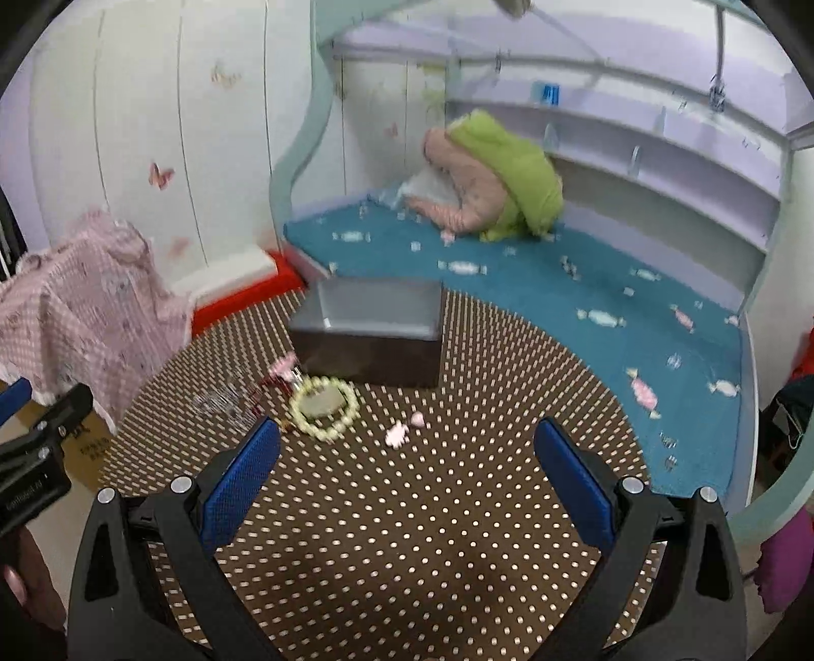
[INFO] the dark open box width estimate: 14.0 cm
[INFO] the dark open box distance to camera: 26.9 cm
[INFO] more distant of the round brown polka-dot table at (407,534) / the teal bunk bed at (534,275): the teal bunk bed
